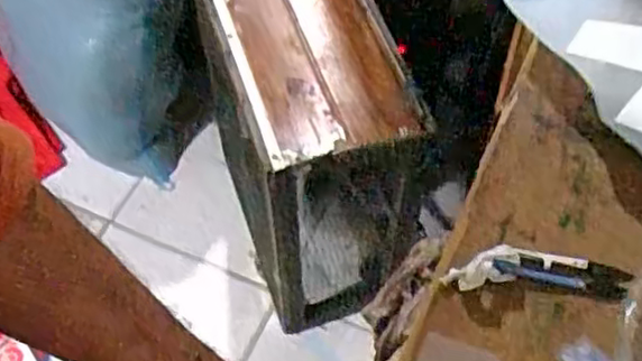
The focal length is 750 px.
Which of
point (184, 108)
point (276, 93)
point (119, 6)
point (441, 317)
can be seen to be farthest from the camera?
point (184, 108)

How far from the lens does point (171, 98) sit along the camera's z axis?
1.554 metres

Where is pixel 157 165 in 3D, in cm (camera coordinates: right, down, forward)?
(-35.5, -3.3, 162.4)

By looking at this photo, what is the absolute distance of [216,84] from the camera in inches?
58.55

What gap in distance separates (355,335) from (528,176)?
0.815m

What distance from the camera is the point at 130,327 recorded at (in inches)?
18.48

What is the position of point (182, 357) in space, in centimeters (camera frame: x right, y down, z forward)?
(-9.3, 11.8, 49.6)

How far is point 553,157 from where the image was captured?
71.7cm

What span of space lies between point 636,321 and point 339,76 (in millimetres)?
582

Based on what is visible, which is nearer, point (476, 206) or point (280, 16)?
point (476, 206)

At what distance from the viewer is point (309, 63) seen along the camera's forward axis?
109.6cm

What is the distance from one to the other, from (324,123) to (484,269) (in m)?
0.444

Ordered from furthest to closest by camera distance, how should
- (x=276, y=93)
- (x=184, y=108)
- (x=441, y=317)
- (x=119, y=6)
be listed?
(x=184, y=108), (x=119, y=6), (x=276, y=93), (x=441, y=317)

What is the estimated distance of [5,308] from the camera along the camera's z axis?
44.5cm

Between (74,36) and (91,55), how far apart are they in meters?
0.047

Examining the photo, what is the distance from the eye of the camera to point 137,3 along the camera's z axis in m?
1.403

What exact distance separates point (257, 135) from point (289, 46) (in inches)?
7.61

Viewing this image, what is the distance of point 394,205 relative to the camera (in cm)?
125.3

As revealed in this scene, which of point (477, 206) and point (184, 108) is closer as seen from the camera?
point (477, 206)

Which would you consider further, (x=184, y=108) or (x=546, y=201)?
(x=184, y=108)

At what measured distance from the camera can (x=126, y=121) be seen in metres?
1.574

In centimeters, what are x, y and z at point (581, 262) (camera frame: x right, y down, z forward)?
(22.5, 7.1, 64.5)

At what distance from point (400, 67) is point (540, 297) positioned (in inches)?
21.68
